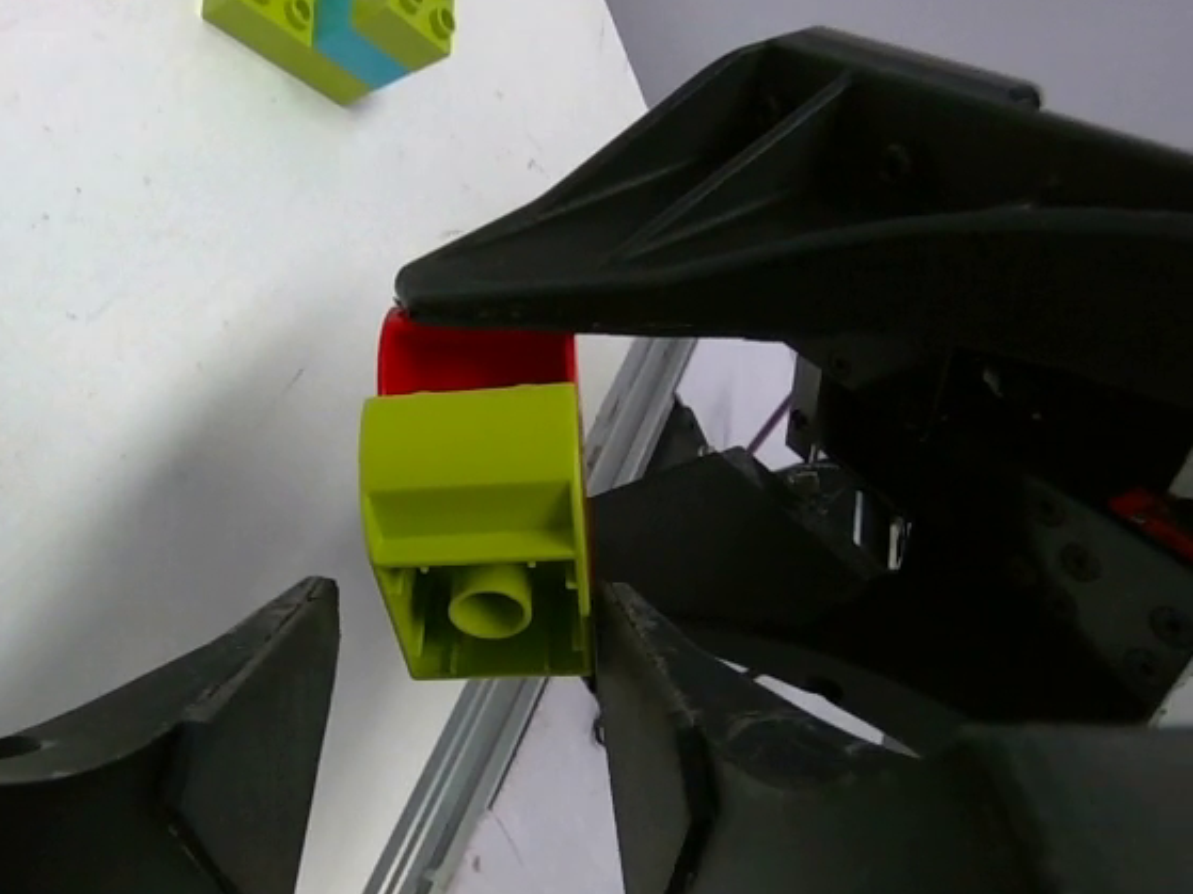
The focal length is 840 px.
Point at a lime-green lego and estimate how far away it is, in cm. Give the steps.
Position in the image: (470, 474)
Opposite edges: (367, 541), (585, 528)
Apparent span = sqrt((585 - 367)^2 + (541 - 528)^2) = 218 px
True span: about 3.2 cm
Depth = focal length * true span / apparent span = 840 * 3.2 / 218 = 12.3 cm
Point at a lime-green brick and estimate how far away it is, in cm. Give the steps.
Position in the image: (408, 22)
Opposite edges: (355, 27), (453, 27)
Apparent span = 453 - 355 = 98 px
True span: about 3.5 cm
Depth = focal length * true span / apparent span = 840 * 3.5 / 98 = 30.0 cm
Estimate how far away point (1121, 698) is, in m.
0.14
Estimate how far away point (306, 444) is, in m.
0.31
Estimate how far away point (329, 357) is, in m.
0.32
